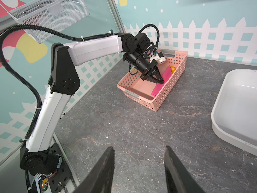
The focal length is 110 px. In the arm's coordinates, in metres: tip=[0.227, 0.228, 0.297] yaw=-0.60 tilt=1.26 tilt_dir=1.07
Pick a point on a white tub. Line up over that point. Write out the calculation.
White tub: pixel (254, 108)
Going straight down, the gripper lands at: (169, 188)
Error right in the picture ~ 0.304 m
Error up in the picture ~ 0.170 m
Picture right, in the arm's axes = (cos(yaw), sin(yaw)) = (cos(-0.60), sin(-0.60)) = (0.825, -0.565)
Picture up, in the arm's axes = (-sin(yaw), cos(yaw)) = (0.565, 0.825)
Move = error right * picture right + error up * picture up = 0.304 * (0.825, -0.565) + 0.170 * (0.565, 0.825) = (0.347, -0.032) m
Target = tip + move = (0.227, 0.228) + (0.347, -0.032) = (0.574, 0.196) m
Length of the move = sqrt(0.347**2 + (-0.032)**2) = 0.348 m
Already lined up (within 0.02 m)? 0.348 >= 0.02, so no
